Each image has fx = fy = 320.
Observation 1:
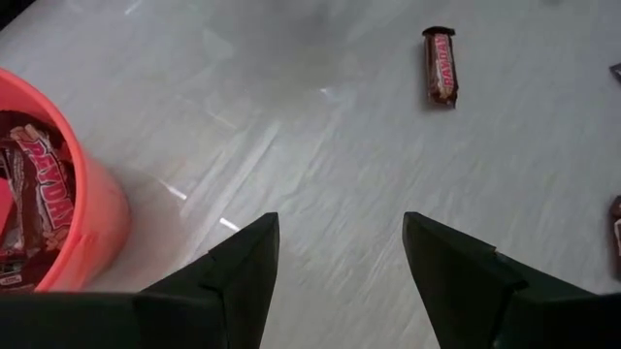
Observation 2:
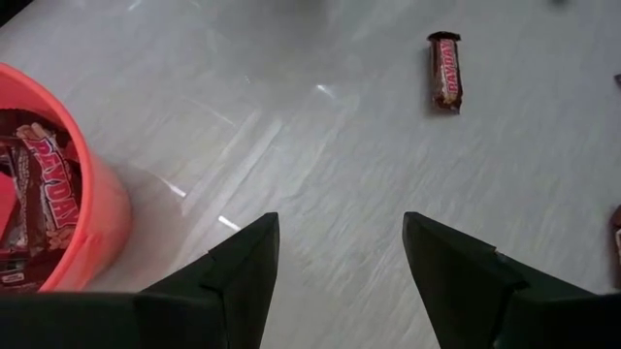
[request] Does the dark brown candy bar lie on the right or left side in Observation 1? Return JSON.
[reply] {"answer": "right"}
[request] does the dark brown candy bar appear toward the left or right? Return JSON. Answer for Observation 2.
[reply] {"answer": "right"}
